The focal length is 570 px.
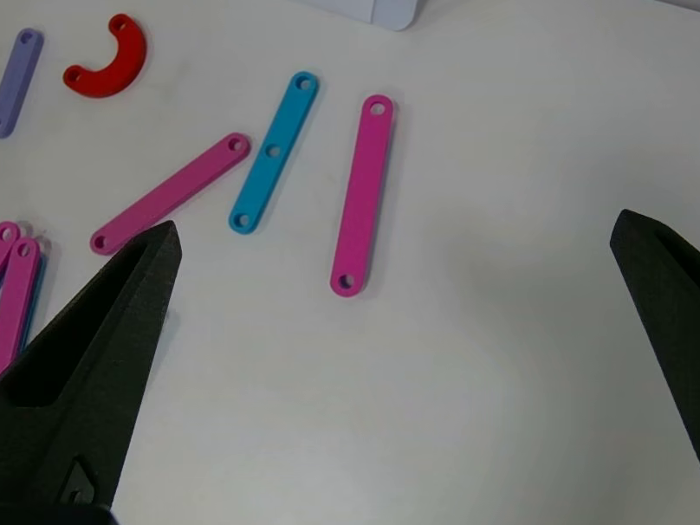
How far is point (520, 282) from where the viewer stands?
340mm

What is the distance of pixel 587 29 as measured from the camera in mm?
364

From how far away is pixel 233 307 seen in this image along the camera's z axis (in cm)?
36.6

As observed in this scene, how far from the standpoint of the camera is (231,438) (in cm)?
34.9

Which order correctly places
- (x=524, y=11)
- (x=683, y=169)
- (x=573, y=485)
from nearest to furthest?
1. (x=573, y=485)
2. (x=683, y=169)
3. (x=524, y=11)

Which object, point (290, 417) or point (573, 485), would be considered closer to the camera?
point (573, 485)

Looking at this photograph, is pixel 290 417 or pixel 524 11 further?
pixel 524 11

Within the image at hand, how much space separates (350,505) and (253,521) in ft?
0.195

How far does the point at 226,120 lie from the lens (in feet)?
1.294

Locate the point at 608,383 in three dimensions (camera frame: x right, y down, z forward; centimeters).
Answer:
(14.8, 6.9, 32.1)

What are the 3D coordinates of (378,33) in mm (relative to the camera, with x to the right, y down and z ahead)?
(19, -159, 388)

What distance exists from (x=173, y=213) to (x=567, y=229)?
257 millimetres

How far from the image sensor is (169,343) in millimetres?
369

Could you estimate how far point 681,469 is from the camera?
30.6 centimetres

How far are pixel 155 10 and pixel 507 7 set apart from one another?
0.258 m

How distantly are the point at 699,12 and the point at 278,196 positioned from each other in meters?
0.295

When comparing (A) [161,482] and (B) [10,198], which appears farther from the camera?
(B) [10,198]

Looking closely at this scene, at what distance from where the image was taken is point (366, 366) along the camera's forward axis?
0.345 meters

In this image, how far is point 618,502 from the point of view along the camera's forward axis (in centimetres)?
30.8

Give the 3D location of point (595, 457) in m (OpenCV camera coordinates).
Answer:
(0.137, 0.109, 0.314)

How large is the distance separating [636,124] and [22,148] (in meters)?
0.428

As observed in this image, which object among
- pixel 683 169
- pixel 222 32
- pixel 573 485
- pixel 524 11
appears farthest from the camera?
pixel 222 32

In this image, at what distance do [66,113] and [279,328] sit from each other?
9.21 inches
